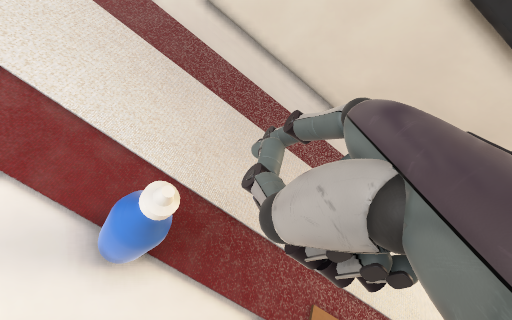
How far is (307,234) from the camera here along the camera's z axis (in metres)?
0.10

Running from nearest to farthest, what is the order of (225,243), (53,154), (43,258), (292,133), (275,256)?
1. (292,133)
2. (43,258)
3. (53,154)
4. (225,243)
5. (275,256)

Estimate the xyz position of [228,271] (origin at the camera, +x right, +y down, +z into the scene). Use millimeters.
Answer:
(-43, 176, 471)

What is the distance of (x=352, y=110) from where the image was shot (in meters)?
0.12

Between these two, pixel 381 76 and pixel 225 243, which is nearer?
pixel 225 243

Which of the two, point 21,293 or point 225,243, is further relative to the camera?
point 225,243

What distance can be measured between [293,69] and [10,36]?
0.61m

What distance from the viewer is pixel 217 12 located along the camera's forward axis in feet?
2.54

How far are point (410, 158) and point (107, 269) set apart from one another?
416 mm

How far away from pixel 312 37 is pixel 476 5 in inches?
13.08

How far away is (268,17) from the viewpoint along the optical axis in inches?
29.42

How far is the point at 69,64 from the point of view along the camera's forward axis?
471 mm

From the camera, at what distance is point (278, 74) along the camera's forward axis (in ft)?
2.64

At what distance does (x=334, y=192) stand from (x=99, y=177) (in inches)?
16.50

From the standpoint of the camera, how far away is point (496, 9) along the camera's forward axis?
55.6 cm

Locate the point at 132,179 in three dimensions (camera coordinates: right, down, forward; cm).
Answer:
(-18.7, 3.0, 45.1)

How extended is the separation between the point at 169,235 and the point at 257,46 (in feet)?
1.88

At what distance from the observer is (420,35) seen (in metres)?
0.67

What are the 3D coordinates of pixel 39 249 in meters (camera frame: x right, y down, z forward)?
(-0.262, 0.108, 0.360)

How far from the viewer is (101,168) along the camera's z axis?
0.43m

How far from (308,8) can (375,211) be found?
2.402ft

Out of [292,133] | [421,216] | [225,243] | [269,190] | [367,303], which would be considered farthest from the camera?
[367,303]

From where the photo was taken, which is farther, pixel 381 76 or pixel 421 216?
pixel 381 76
